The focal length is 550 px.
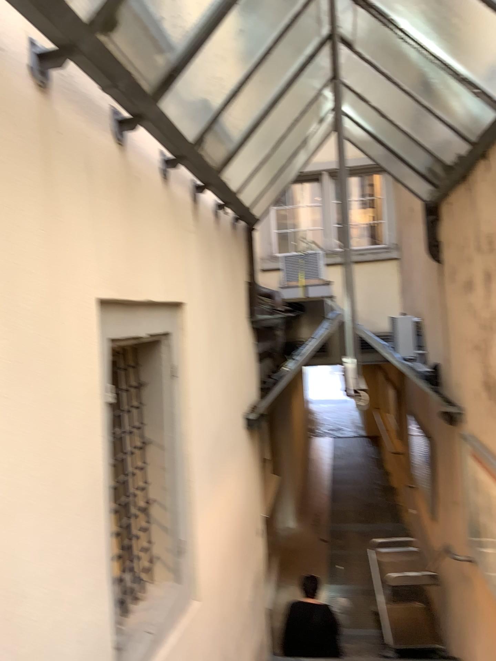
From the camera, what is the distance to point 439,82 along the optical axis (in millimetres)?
2822

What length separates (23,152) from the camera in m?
1.57

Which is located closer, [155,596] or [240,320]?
[155,596]

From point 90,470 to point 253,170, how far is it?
2.75m

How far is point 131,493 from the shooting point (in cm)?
284

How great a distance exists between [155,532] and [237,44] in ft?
8.11

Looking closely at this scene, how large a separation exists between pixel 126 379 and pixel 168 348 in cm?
28

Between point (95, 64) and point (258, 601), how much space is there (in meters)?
4.64

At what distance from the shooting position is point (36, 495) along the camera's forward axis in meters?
1.56

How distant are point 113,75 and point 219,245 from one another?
7.29 ft

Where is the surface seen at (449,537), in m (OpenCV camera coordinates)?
(1.67, 1.73, 4.58)

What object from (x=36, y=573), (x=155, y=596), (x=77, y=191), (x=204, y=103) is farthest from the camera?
(x=155, y=596)

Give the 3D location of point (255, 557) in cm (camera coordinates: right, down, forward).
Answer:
(6, 207, 498)

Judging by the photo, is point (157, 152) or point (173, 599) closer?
point (157, 152)

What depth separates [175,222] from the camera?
301 centimetres

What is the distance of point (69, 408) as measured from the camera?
1.76 m

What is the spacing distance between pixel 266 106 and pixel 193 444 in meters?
2.03

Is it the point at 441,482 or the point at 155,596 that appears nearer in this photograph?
the point at 155,596

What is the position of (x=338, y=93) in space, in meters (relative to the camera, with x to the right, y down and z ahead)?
(0.61, -1.60, 3.73)

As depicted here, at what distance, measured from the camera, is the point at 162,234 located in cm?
279

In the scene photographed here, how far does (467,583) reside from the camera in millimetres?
4113

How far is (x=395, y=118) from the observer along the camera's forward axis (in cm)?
361

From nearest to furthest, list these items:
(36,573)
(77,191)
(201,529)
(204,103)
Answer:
1. (36,573)
2. (77,191)
3. (204,103)
4. (201,529)
